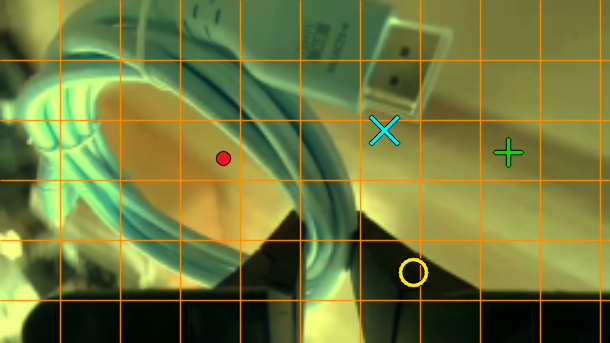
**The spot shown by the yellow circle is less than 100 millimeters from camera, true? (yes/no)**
yes

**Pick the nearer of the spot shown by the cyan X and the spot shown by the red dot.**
spot shown by the cyan X

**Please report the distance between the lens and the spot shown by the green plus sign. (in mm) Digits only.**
92

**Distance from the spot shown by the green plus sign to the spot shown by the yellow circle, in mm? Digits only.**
54

